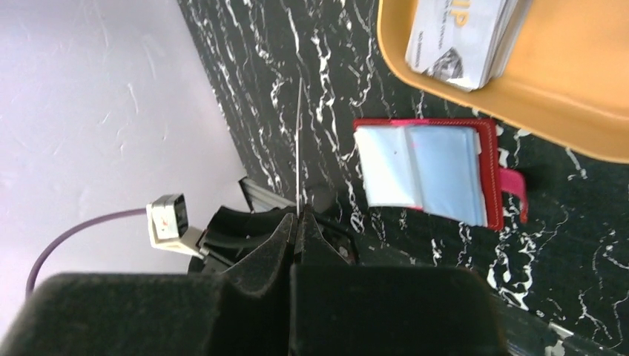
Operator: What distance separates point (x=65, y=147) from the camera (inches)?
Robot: 23 in.
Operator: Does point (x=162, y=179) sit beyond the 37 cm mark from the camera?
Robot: Yes.
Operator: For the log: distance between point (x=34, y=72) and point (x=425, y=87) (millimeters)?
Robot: 649 mm.
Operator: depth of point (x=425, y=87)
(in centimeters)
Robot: 23 cm.
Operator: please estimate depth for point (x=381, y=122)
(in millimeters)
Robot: 335 mm.
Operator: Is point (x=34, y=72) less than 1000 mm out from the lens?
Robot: Yes.
